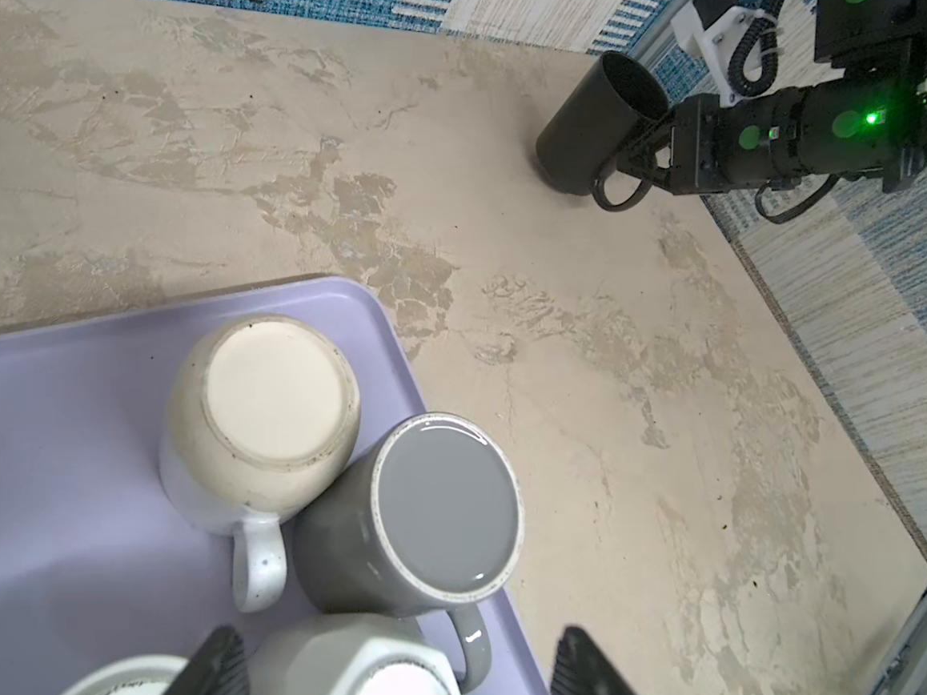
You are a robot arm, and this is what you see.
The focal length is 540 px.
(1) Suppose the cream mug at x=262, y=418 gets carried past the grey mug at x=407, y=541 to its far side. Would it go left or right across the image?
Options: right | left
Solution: right
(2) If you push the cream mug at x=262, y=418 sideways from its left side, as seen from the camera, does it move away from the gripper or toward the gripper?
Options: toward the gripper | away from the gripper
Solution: toward the gripper
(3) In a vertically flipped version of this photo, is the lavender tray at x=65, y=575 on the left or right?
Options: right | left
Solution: left
